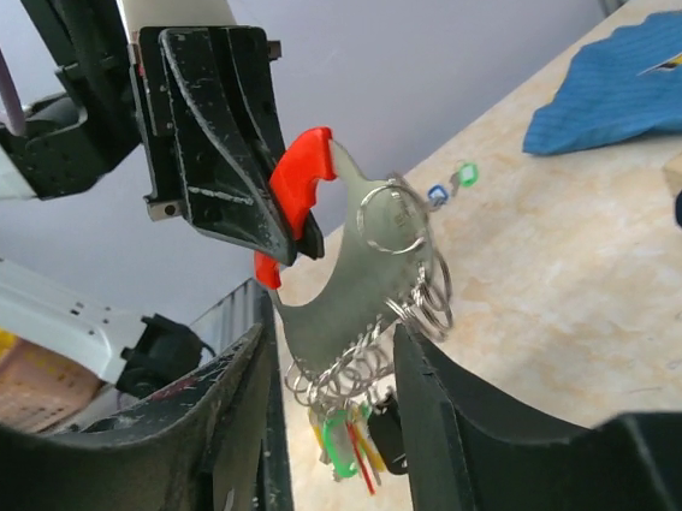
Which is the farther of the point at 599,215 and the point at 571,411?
the point at 599,215

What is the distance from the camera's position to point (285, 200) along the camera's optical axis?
0.692ft

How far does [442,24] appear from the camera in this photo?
27.88 inches

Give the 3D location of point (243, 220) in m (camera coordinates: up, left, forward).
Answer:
(0.017, 0.049, 0.239)

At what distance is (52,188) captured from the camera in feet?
1.114

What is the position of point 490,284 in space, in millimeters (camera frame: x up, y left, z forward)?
(-28, -144, 452)

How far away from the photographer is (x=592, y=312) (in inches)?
14.13

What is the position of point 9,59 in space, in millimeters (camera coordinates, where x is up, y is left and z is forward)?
(256, 434, 624)

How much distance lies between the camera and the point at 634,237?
38.3 cm

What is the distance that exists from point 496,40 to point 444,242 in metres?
0.384

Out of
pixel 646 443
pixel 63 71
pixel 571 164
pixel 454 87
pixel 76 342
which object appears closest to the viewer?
pixel 646 443

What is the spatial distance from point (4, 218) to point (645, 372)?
84.3cm

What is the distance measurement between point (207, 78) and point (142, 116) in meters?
0.042

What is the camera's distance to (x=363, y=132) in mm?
759

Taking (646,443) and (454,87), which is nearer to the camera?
(646,443)

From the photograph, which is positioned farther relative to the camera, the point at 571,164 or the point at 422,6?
the point at 422,6

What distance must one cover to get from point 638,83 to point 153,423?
58.8 cm

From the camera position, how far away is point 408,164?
79.4 cm

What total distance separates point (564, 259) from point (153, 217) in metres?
0.341

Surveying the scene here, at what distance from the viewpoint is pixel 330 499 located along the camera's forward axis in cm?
38.9

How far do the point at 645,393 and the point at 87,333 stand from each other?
0.473 meters

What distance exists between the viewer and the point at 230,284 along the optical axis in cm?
83.5

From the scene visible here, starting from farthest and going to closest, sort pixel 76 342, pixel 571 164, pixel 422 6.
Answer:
1. pixel 422 6
2. pixel 571 164
3. pixel 76 342
